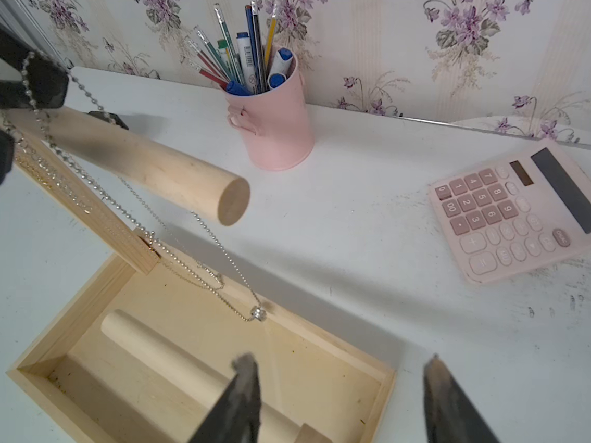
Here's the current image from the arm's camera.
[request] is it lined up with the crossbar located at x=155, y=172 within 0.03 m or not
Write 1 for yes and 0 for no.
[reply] 0
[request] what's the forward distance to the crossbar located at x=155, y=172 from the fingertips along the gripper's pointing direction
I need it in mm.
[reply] 55 mm.
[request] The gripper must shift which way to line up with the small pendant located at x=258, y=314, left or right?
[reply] Left.
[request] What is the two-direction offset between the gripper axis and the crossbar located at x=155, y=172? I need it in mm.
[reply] Left 68 mm and up 31 mm.
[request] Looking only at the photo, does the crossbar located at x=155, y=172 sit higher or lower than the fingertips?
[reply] Higher.
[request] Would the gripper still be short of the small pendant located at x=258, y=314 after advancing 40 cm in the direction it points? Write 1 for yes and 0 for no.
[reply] 0
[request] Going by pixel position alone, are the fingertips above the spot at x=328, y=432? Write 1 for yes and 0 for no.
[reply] 1.
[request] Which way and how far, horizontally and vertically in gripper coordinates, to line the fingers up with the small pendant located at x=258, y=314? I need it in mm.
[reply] Left 76 mm and down 172 mm.
